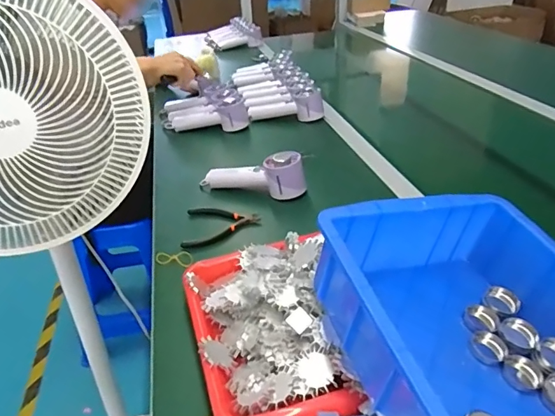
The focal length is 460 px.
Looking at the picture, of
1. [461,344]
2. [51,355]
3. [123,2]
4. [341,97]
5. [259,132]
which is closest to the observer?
[461,344]

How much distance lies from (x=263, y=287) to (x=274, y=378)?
0.323 ft

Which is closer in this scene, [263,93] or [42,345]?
[263,93]

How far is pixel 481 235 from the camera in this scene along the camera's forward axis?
19.17 inches

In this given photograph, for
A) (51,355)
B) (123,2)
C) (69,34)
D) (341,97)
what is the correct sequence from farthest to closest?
(341,97) → (51,355) → (123,2) → (69,34)

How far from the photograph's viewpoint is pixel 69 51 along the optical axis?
20.15 inches

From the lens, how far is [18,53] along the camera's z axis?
0.499 meters

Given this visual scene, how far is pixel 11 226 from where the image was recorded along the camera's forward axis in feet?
1.842

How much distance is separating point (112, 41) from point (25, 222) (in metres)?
0.253

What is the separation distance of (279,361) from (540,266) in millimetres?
263

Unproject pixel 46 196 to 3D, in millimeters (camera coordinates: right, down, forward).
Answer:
(-296, -15, 571)

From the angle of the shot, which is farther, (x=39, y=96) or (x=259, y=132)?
(x=259, y=132)

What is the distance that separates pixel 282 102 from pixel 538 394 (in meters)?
0.836

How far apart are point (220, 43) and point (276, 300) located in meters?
1.546

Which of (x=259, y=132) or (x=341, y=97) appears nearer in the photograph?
(x=259, y=132)

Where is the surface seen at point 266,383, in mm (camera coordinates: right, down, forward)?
(-11, 172, 448)

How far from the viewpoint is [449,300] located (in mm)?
460

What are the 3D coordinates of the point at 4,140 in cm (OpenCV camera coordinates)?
(-32.0, -7.9, 52.2)

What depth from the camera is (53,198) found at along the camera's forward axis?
57.5cm

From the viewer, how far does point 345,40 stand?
215.9 cm

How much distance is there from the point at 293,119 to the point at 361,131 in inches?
60.88

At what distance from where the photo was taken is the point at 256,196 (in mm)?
802

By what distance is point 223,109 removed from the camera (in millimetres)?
1040
